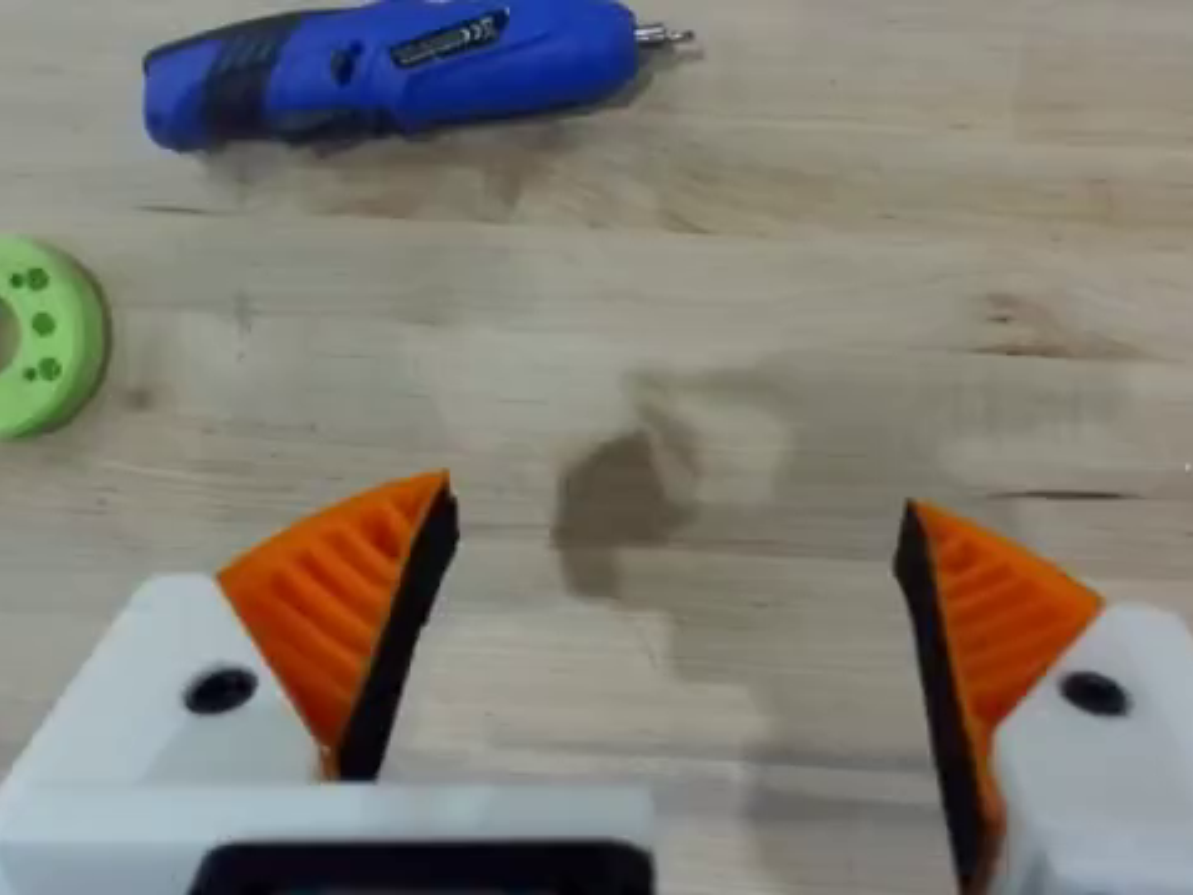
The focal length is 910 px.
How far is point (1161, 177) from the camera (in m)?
0.387
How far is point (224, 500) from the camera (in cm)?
40.2
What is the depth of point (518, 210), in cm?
39.9
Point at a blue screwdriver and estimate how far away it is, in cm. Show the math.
Pixel: (393, 65)
Opposite edges: (145, 87), (677, 44)
Span in pixels = √((677 − 145)² + (87 − 44)²) = 534 px
Actual span ≈ 22.2 cm
Depth = focal length × actual span / span in pixels = 910 × 22.2 / 534 = 37.8 cm
